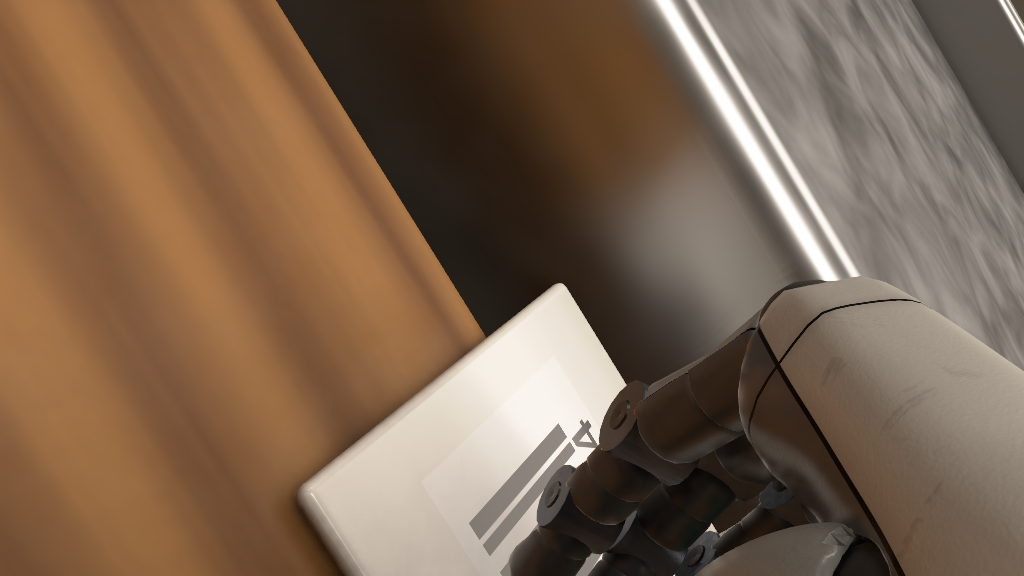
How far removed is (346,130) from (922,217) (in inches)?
12.89

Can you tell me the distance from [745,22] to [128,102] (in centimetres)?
24.8

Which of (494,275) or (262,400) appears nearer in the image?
(262,400)

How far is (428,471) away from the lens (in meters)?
0.22

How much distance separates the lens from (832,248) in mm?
321

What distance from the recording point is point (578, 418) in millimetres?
277

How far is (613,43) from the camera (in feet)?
1.05

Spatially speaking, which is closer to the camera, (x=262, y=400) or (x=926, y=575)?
(x=926, y=575)

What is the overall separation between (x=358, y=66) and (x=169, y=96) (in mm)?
167

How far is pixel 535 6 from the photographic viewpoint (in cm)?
33.0

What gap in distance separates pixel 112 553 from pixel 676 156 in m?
0.23

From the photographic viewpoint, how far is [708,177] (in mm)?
321

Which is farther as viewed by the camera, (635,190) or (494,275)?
(494,275)

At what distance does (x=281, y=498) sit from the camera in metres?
0.19

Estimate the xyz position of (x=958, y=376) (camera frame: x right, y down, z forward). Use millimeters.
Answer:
(52, 10, 102)

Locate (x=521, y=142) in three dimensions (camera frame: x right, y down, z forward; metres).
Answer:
(0.004, -0.059, 0.352)

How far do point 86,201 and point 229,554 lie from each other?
8.1cm

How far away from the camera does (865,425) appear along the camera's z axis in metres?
0.10

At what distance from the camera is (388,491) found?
20.8cm

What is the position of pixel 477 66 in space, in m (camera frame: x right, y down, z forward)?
(-0.014, -0.089, 0.349)

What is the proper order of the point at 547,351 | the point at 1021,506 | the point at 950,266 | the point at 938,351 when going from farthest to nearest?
1. the point at 950,266
2. the point at 547,351
3. the point at 938,351
4. the point at 1021,506

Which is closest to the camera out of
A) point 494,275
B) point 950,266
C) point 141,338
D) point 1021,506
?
point 1021,506

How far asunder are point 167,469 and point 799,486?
0.12 m
